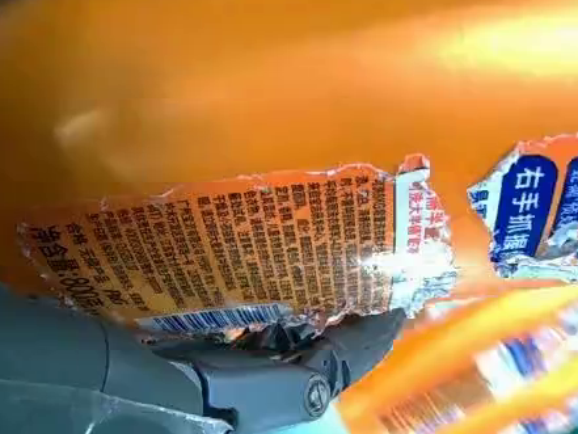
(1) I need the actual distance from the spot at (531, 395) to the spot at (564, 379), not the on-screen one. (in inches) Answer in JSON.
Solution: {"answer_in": 0.9}
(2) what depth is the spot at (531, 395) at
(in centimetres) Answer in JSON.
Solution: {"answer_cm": 36.9}
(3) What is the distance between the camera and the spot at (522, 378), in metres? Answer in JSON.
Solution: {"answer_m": 0.314}
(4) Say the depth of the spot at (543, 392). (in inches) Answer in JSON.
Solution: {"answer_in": 14.5}
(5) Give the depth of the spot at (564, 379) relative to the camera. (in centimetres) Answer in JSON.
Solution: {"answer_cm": 36.7}
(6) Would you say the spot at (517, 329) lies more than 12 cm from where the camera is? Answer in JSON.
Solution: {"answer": true}
